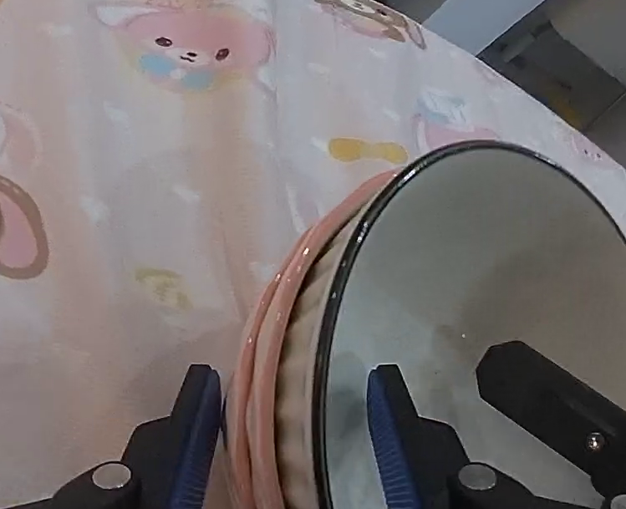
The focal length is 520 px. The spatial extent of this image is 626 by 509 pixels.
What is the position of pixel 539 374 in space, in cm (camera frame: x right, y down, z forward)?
(5.7, 3.0, 11.8)

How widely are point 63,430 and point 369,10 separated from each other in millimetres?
247

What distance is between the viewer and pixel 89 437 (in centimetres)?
12.2

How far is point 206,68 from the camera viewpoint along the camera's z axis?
0.181 m

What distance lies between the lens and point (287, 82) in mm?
207

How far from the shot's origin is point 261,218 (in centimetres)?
17.2

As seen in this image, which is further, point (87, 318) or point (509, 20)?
point (509, 20)

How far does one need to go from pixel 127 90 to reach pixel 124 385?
3.91 inches

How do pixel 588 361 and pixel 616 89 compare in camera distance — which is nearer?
pixel 588 361

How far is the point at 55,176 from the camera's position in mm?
141

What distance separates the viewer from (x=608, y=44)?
52.68 inches

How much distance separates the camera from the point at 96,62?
0.529ft

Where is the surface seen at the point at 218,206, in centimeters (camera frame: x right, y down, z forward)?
(-3.1, -1.6, 16.7)

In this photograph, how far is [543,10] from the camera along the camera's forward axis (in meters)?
1.334

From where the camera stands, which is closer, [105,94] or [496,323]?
[496,323]

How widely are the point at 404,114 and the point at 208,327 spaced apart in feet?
0.477

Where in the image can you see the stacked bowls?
[494, 317]

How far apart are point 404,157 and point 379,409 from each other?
14.9 cm
